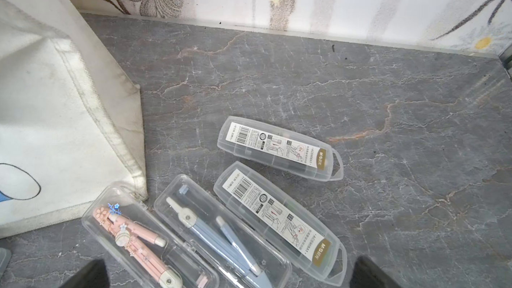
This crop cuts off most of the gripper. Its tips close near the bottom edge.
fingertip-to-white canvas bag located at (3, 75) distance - 15 centimetres
